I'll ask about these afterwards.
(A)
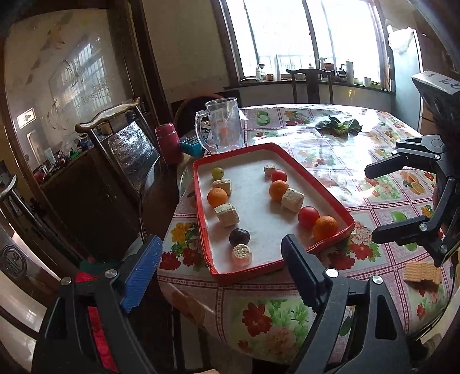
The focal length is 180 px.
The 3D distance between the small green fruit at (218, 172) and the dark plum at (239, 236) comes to eighteen centimetres.
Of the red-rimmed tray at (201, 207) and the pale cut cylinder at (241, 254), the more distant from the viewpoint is the red-rimmed tray.
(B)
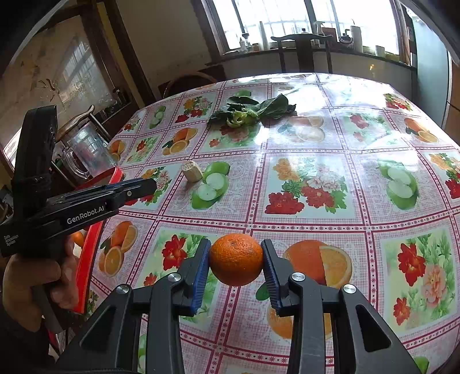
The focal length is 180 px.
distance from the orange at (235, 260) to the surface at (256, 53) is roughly one hundred fifty-nine centimetres
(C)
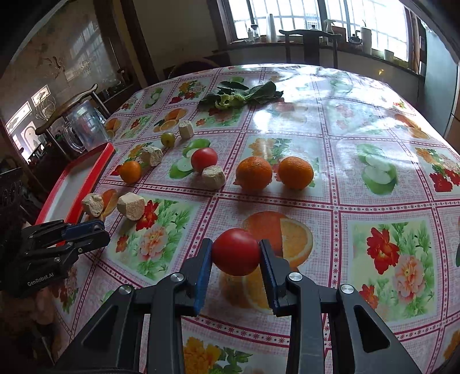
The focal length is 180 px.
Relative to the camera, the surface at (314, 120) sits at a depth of twenty-four centimetres.
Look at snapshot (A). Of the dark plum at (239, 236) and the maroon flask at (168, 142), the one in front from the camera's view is the dark plum.
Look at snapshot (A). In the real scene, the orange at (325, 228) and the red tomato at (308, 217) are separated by three centimetres, point to point.
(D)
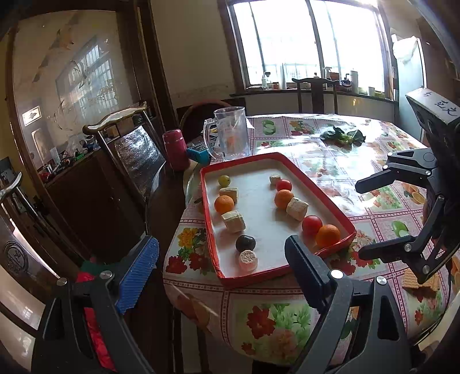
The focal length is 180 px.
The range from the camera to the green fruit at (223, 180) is thirty-eight centimetres.
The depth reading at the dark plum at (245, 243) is twenty-three centimetres.
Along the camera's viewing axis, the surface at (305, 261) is eight centimetres out.
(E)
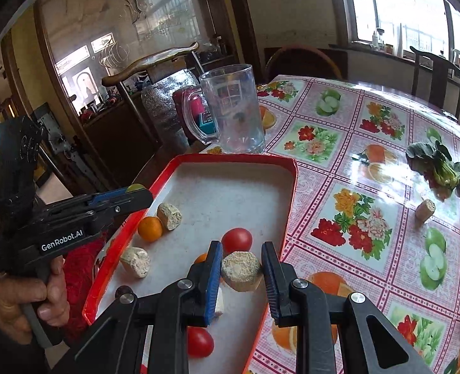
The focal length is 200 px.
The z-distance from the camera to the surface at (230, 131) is thirty centimetres.
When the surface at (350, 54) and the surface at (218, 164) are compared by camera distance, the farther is the surface at (350, 54).
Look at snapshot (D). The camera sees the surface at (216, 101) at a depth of one hundred seventy-three centimetres.
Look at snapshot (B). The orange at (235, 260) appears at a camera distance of ten centimetres.
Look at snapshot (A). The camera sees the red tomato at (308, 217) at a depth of twenty-two centimetres.
